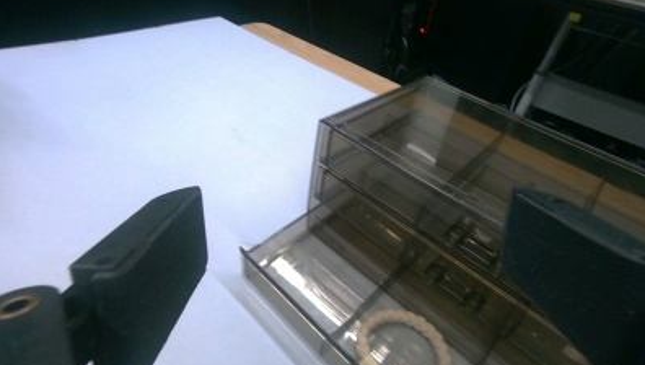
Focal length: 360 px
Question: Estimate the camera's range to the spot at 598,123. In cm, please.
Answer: around 147 centimeters

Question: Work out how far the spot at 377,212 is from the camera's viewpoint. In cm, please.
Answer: around 23 centimeters

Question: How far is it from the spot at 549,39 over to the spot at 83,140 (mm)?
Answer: around 1722 millimeters

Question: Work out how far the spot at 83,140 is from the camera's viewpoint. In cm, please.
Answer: around 34 centimeters

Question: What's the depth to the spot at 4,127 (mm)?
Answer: around 339 millimeters

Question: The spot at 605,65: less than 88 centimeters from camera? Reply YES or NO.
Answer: NO

